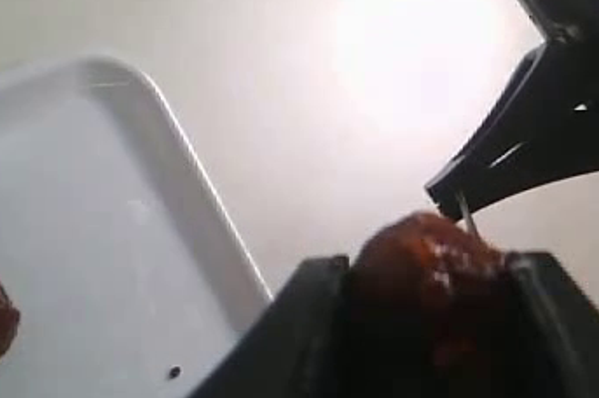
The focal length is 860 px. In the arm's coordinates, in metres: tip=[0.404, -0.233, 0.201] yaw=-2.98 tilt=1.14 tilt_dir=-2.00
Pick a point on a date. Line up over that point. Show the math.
Date: at (430, 344)
Where the gripper would land: (429, 317)
Gap right in the picture ≈ -0.009 m
Gap up in the picture ≈ -0.007 m
Picture right, in the arm's axes = (cos(yaw), sin(yaw)) = (cos(-2.98), sin(-2.98)) = (-0.987, -0.161)
Picture up, in the arm's axes = (-sin(yaw), cos(yaw)) = (0.161, -0.987)
Move = gap right × picture right + gap up × picture up = -0.009 × (-0.987, -0.161) + (-0.007) × (0.161, -0.987) = (0.008, 0.008) m
Target = tip + move = (0.404, -0.233) + (0.008, 0.008) = (0.412, -0.225) m
Distance to move = √(0.008² + 0.008²) = 0.011 m
Lined up before the move (within 0.02 m)? 0.011 < 0.02, so yes
